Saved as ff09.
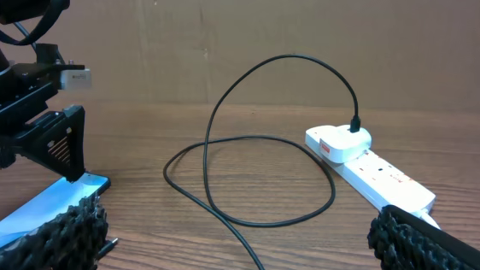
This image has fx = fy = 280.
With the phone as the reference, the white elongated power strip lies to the right in the picture.
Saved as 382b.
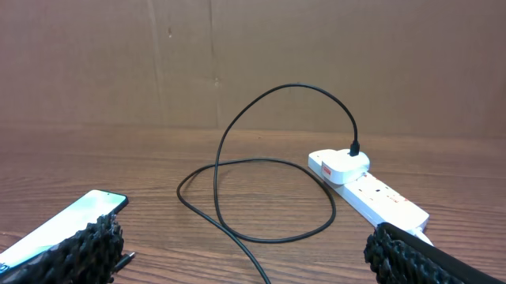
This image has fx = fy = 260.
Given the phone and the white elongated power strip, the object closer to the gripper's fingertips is the white elongated power strip.
